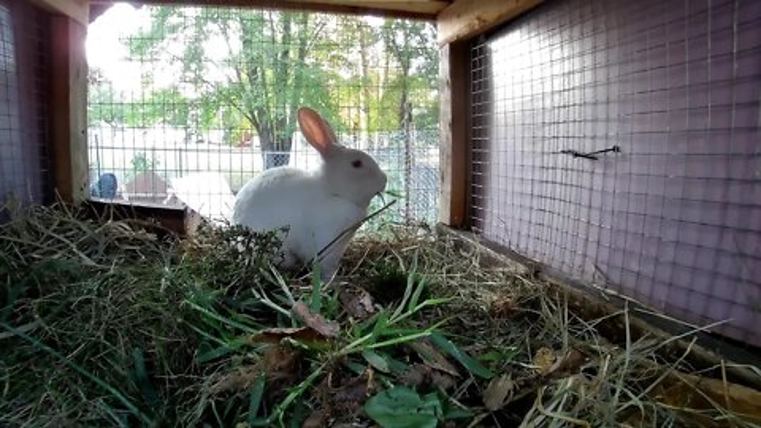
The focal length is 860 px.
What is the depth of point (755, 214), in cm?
126.8
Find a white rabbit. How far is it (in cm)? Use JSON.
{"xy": [313, 198], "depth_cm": 165.0}
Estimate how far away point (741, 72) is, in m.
1.279
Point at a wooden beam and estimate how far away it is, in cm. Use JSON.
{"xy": [68, 108], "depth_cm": 177.9}
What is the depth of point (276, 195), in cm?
164.9
